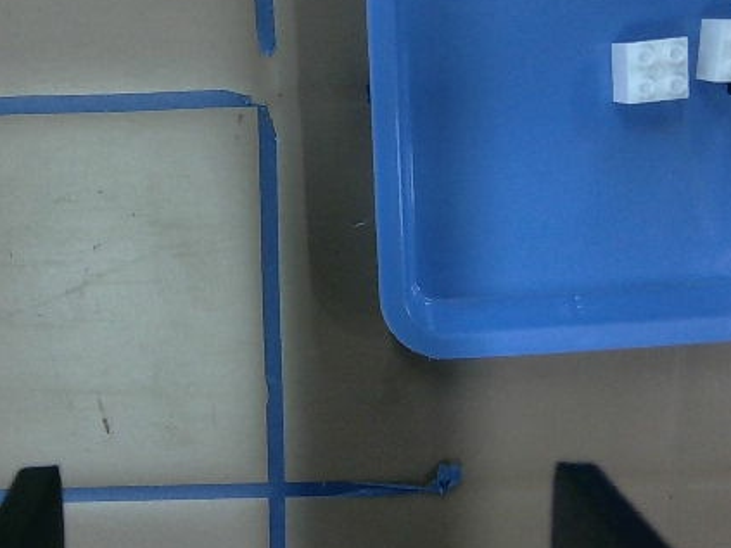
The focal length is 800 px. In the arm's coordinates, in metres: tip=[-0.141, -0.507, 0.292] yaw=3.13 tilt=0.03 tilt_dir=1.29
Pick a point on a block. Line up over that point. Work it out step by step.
Block: pixel (647, 68)
Spot straight below the gripper: (279, 210)
Gap right in the image: about 0.193 m
Gap up in the image: about 0.077 m
Image right, in the arm's axes = (cos(yaw), sin(yaw)) = (cos(3.13), sin(3.13)) = (-1.000, 0.012)
Image up, in the arm's axes = (-sin(yaw), cos(yaw)) = (-0.012, -1.000)
Move = gap right * image right + gap up * image up = 0.193 * (-1.000, 0.012) + 0.077 * (-0.012, -1.000) = (-0.194, -0.075) m
Goal = tip + move = (-0.141, -0.507) + (-0.194, -0.075) = (-0.335, -0.582) m
Distance to move = sqrt((-0.194)^2 + (-0.075)^2) = 0.208 m
Lined up before the move (within 0.02 m)? 0.208 >= 0.02, so no
